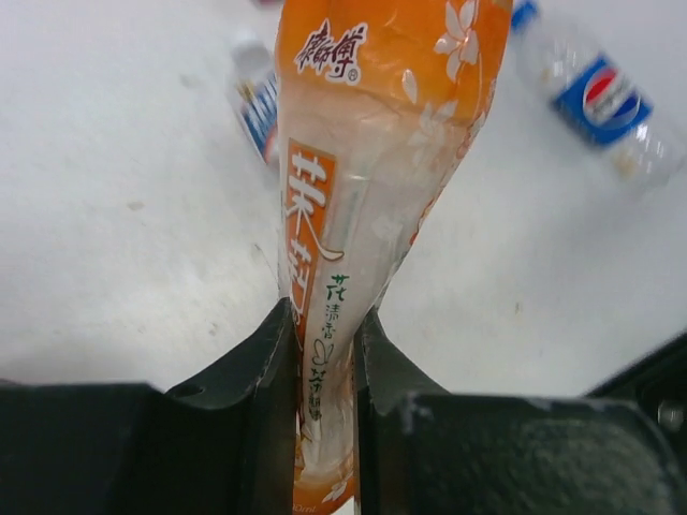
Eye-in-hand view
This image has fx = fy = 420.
- Distance between the point at (331, 438) and the point at (301, 405) please
[inches]
- 0.5 in.
- Does this frame include the desk?
- Yes.
- At which pixel can you see a Pepsi bottle, and how far away, in inches?
- (601, 102), 16.7 in
- In three-dimensional space, how far apart are the orange bottle at (376, 161) and the point at (216, 310) in inches?
- 12.3 in.
